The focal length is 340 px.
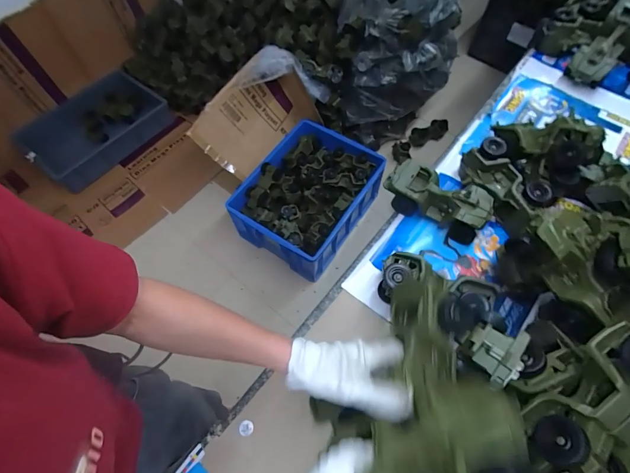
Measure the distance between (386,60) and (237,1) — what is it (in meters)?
0.773

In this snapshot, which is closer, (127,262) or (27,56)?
(127,262)

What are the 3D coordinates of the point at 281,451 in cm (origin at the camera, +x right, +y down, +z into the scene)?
(-4.8, 30.6, 48.3)

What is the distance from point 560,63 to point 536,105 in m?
0.159

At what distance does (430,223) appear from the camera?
632mm

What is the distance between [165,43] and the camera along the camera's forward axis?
160.5 centimetres

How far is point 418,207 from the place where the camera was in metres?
0.628

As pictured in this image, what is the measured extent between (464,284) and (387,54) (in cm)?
102.6

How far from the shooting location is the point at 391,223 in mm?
638

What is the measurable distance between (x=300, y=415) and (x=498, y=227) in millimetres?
481

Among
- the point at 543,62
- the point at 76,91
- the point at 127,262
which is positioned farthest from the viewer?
the point at 76,91

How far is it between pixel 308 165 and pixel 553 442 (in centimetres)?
112.3

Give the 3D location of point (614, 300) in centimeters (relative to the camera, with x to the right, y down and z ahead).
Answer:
(37.4, 8.0, 42.3)

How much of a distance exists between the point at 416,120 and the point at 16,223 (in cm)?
166.0

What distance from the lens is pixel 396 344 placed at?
1.315 feet

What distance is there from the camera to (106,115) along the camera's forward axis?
163.4cm

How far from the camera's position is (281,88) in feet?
4.478

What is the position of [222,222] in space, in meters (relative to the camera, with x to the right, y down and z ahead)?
(-0.391, -0.059, 1.439)

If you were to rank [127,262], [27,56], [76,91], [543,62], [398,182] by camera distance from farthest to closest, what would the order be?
[76,91], [27,56], [543,62], [398,182], [127,262]

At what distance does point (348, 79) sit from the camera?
51.47 inches

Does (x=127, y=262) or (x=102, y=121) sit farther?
(x=102, y=121)

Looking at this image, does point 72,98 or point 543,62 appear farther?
point 72,98

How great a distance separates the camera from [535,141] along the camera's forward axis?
0.613 m
